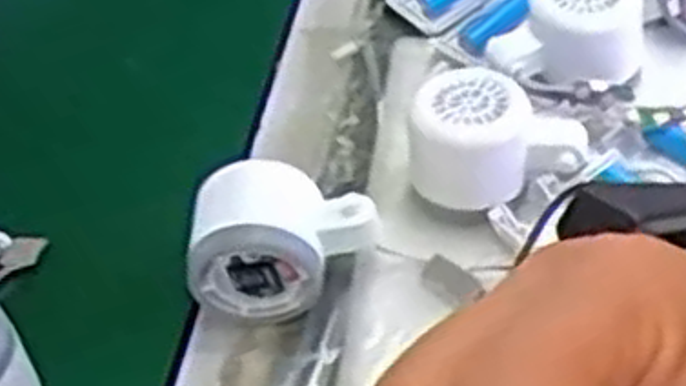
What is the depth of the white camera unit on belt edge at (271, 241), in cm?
59.0
